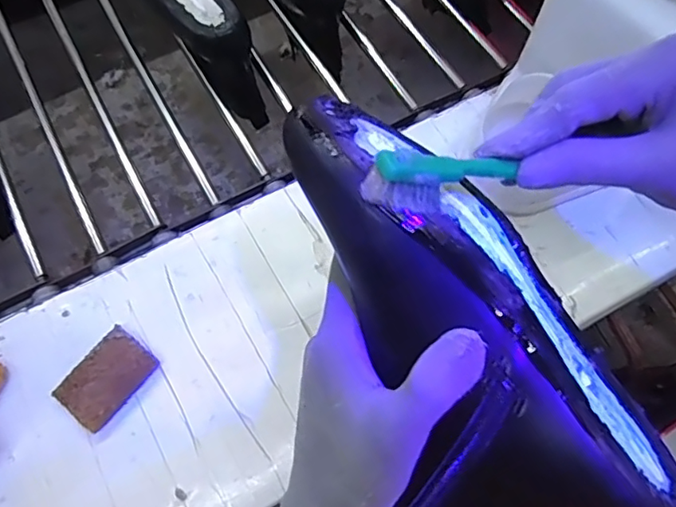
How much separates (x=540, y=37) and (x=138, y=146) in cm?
54.0

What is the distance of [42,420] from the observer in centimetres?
45.0

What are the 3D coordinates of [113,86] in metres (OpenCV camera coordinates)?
(-0.329, -0.245, 0.796)

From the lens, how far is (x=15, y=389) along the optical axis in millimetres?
457

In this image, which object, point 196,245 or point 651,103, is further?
point 196,245

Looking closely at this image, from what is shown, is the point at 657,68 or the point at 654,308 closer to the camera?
the point at 657,68

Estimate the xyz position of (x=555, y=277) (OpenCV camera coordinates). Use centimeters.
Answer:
(18.6, 1.9, 48.0)

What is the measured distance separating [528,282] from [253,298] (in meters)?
0.276

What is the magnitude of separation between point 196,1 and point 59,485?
454 mm

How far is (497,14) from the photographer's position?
64.9 centimetres

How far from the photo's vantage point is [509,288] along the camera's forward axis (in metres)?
0.240

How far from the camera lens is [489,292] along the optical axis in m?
0.232

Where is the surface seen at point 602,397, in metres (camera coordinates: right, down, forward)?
(0.111, 0.060, 0.240)

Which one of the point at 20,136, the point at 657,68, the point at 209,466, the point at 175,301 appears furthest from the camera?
the point at 20,136

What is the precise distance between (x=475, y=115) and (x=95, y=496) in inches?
18.06

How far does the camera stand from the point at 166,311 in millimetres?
479

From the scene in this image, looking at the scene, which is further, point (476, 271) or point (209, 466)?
point (209, 466)

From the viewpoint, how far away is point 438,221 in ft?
0.769

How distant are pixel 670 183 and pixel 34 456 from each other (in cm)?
46.3

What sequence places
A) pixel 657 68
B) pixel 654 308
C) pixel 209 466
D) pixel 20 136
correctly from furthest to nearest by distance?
pixel 654 308 → pixel 20 136 → pixel 209 466 → pixel 657 68

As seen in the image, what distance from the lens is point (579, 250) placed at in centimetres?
48.6

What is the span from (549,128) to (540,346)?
0.093 meters

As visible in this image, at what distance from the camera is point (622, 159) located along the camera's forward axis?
0.234 metres
